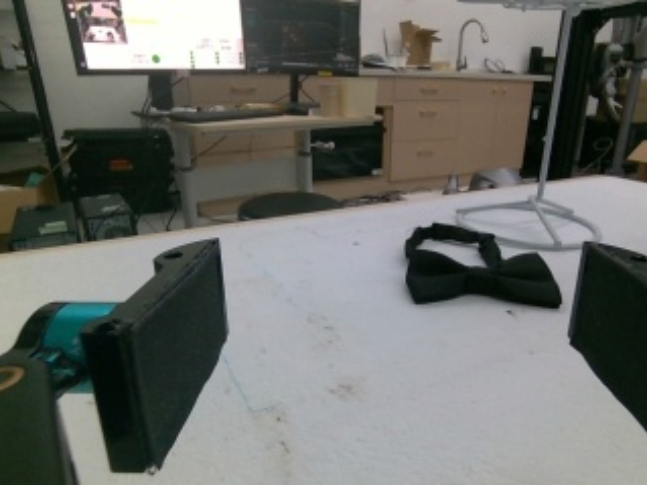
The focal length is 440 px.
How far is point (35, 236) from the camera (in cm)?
122.6
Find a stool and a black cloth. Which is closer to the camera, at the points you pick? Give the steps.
Stool: at (272, 205), depth ≈ 131.2 cm
Black cloth: at (514, 279), depth ≈ 29.2 cm
Depths: 29.2 < 131.2
Closer: black cloth
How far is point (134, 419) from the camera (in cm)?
6.2
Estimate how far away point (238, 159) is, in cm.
241.9
